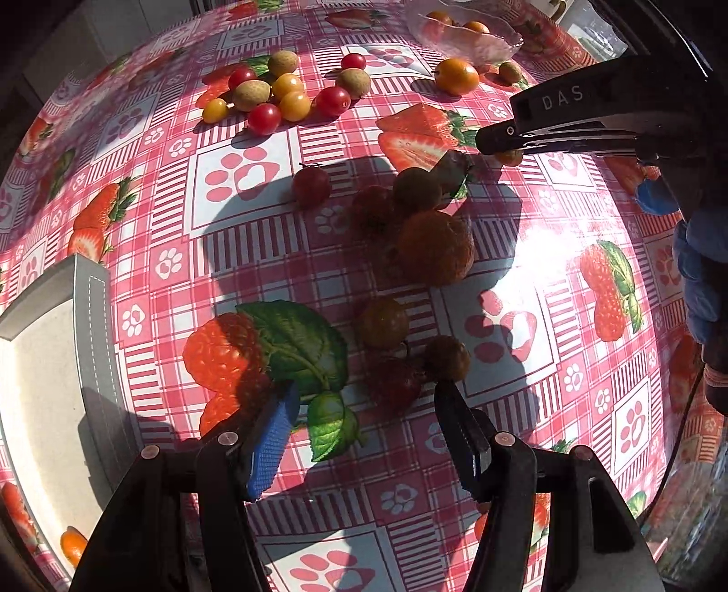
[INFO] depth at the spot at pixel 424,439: 13.1 cm.
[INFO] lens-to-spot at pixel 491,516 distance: 4.7 cm.
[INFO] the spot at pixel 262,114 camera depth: 13.6 cm.
